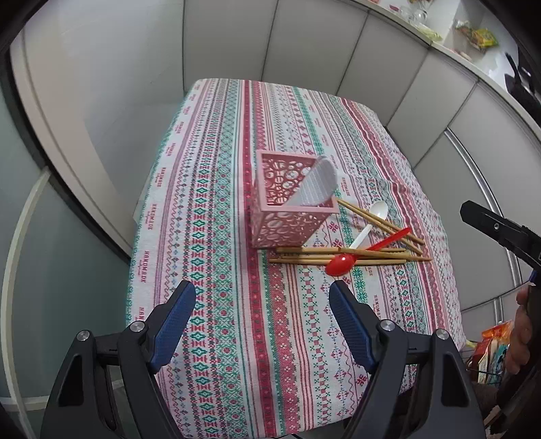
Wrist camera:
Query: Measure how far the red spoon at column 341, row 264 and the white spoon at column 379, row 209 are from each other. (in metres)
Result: I'd say 0.140 metres.
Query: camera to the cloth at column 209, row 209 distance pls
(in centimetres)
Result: It's about 27.9 centimetres away.
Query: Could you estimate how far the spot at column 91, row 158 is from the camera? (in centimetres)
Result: The depth is 20.5 centimetres.
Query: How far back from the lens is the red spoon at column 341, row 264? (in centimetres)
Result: Depth: 26.6 centimetres.
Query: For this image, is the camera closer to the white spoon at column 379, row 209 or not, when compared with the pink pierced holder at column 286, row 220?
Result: no
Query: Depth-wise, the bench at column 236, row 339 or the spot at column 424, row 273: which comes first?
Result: The bench at column 236, row 339 is in front.
